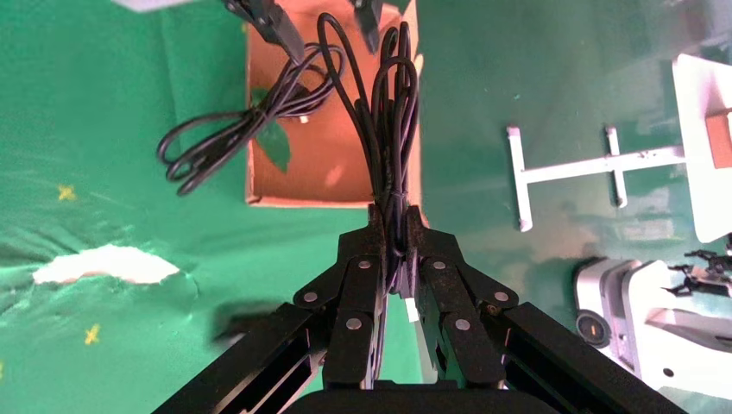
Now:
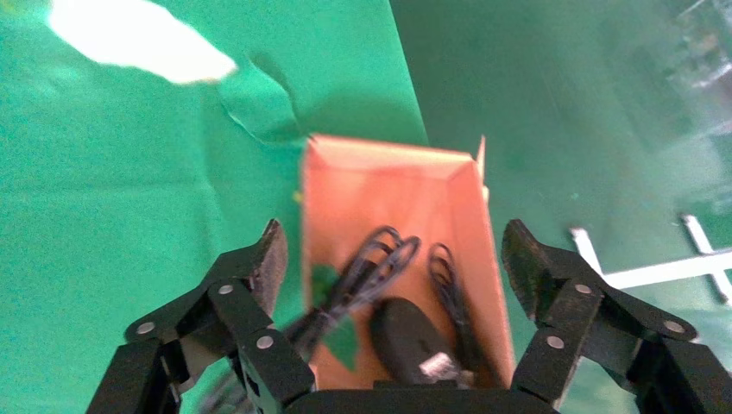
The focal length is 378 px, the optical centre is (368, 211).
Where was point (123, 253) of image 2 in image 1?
[82, 44]
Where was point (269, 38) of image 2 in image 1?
out of view
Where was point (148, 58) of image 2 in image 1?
out of view
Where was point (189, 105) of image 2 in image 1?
out of view
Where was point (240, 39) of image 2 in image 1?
out of view
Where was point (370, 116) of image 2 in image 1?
out of view
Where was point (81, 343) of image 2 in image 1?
[56, 114]
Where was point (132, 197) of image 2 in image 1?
out of view
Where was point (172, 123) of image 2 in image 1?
out of view
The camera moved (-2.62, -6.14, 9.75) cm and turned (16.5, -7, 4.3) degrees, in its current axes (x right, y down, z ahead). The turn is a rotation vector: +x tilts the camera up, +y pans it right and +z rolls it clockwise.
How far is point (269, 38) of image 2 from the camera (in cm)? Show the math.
In image 1: out of view, so can't triangulate
Depth ≈ 43.9 cm
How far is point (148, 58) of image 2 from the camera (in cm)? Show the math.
In image 1: out of view, so can't triangulate
Depth ≈ 36.6 cm
